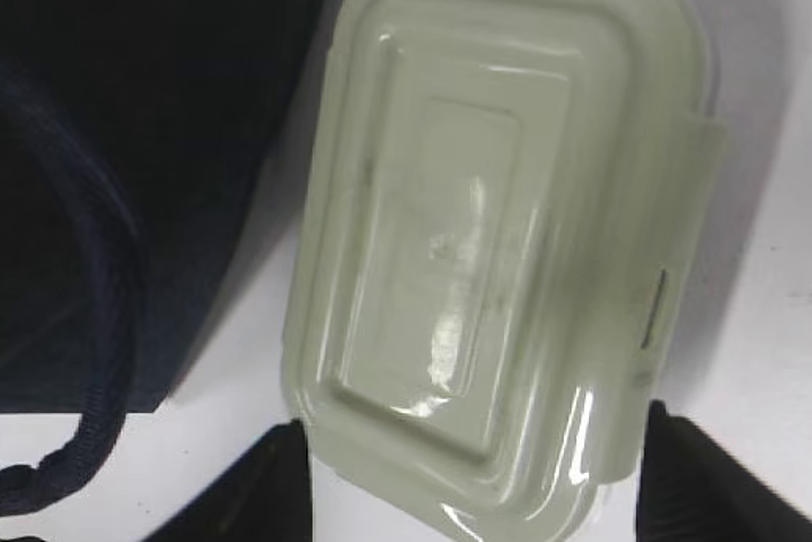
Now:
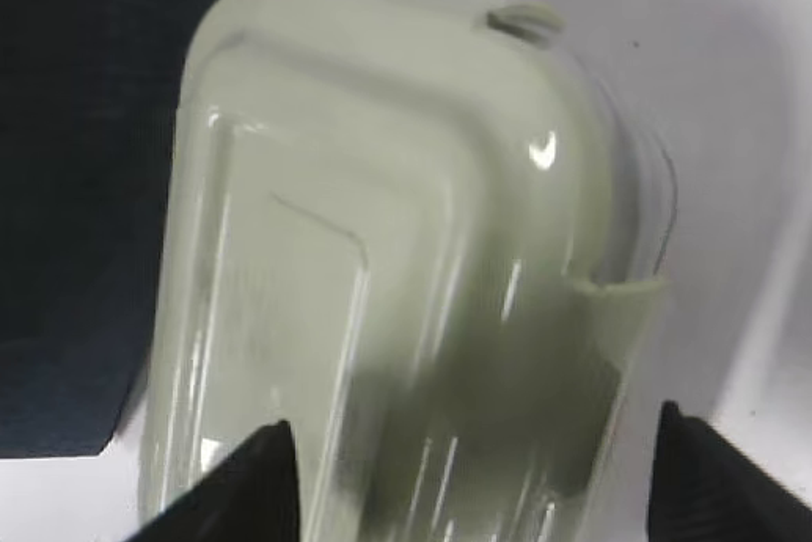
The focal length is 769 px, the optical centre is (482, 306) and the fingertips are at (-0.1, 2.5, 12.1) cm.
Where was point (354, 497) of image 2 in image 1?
[511, 306]
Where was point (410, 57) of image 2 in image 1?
out of view
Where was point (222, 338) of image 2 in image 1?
[384, 211]
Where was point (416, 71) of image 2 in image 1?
out of view
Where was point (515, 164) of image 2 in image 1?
[642, 36]
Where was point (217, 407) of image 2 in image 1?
[380, 266]
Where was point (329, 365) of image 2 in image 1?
[488, 211]
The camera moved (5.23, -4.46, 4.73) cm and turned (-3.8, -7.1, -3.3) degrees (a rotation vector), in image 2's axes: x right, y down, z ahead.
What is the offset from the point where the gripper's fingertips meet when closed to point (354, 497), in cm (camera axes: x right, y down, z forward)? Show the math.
Same point in image 1: (511, 306)
Lens distortion: small
Without the rotation = (511, 306) rotated by (3.8, 7.1, 3.3) degrees = (609, 259)
Shift in x = 609 − 354 = 255 px
Pixels from centre = 609 − 482 = 127 px
Depth = (focal length × move right − pixels from centre × move ahead) ÷ shift = (769 × 5.23 − 127 × 4.73) ÷ 255 = (4021.87 − 600.71) ÷ 255 = 3421.16 ÷ 255 = 13.4 cm
Right of the camera = (x − centre x) × depth ÷ focal length = (354 − 482) × 13.4 ÷ 769 = -2.2 cm
Down from the camera = (y − centre y) × depth ÷ focal length = (497 − 306) × 13.4 ÷ 769 = 3.3 cm
Offset = (right, down, depth) − fingertips = (-2.2, 3.3, 13.4) − (-0.1, 2.5, 12.1) = (-2.1, 0.8, 1.3) cm
Between the fingers? maybe
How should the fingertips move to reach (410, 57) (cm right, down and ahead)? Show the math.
Same point in image 1: out of view, so can't triangulate
Depth ≈ 11.7 cm
Right of the camera = (x − centre x) × depth ÷ focal length = (410 − 482) × 11.7 ÷ 769 = -1.1 cm
Down from the camera = (y − centre y) × depth ÷ focal length = (57 − 306) × 11.7 ÷ 769 = -3.8 cm
Offset = (right, down, depth) − fingertips = (-1.1, -3.8, 11.7) − (-0.1, 2.5, 12.1) = (-1.0, -6.3, -0.4) cm
Between the fingers? no
